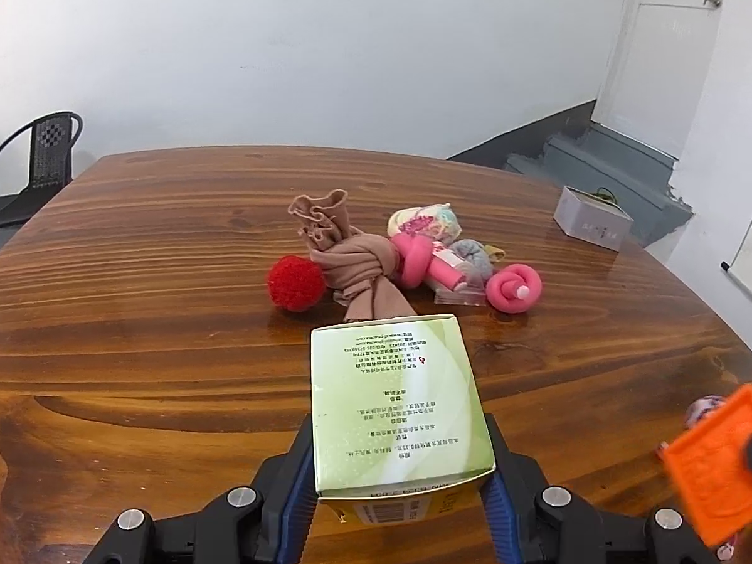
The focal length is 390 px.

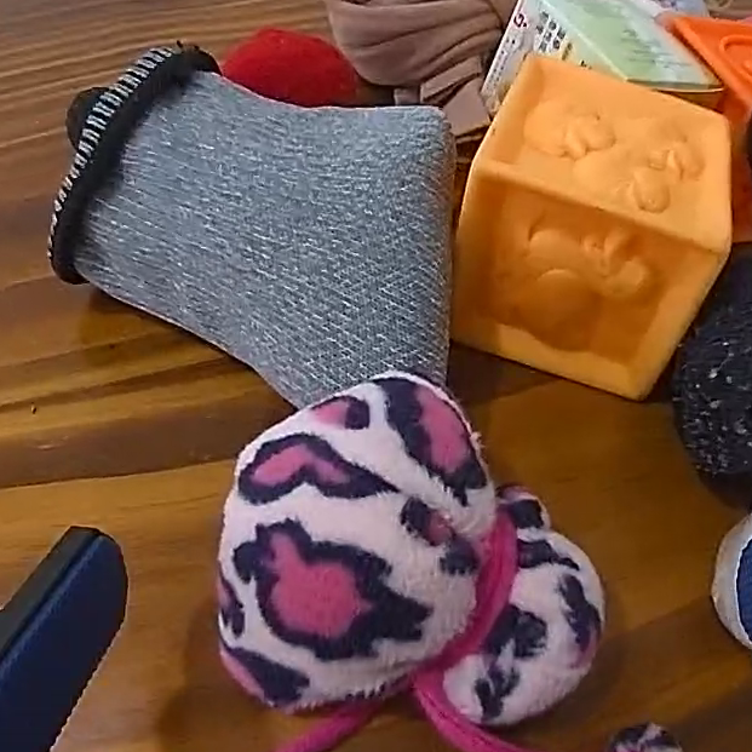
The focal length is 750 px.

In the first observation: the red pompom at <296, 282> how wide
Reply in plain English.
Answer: It's about 4.1 cm across.
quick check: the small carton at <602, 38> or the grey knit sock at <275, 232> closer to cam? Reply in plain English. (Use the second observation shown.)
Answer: The nearer one is the grey knit sock.
